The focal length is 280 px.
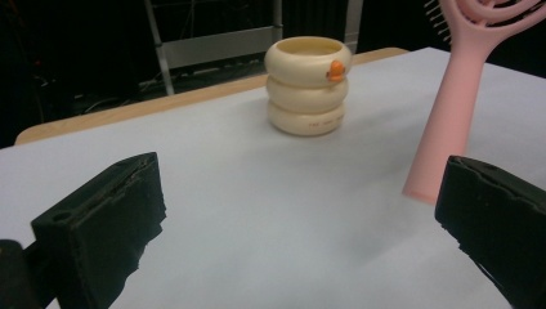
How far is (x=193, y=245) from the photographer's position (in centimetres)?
22.9

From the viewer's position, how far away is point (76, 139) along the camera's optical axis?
36.2 centimetres

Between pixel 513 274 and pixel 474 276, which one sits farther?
pixel 474 276

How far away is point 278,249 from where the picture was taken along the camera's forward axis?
22.4cm

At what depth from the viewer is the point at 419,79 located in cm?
49.3

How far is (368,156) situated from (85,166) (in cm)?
32.3

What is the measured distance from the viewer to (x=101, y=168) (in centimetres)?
31.3

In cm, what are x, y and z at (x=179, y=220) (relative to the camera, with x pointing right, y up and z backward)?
(-8.4, -5.9, -25.0)

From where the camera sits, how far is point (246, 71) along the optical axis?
206.1cm

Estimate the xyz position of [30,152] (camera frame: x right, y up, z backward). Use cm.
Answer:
(-29.9, 0.3, -34.1)

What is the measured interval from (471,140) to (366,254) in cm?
22.9

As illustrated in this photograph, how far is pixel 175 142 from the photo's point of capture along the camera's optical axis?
35.1 cm

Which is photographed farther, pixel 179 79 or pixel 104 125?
pixel 179 79

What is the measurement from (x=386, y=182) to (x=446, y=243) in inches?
3.09

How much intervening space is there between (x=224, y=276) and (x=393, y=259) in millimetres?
129

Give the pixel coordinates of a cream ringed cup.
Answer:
[307, 83]

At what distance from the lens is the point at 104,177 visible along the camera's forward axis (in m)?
0.071

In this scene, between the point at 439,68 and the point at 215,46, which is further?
the point at 215,46
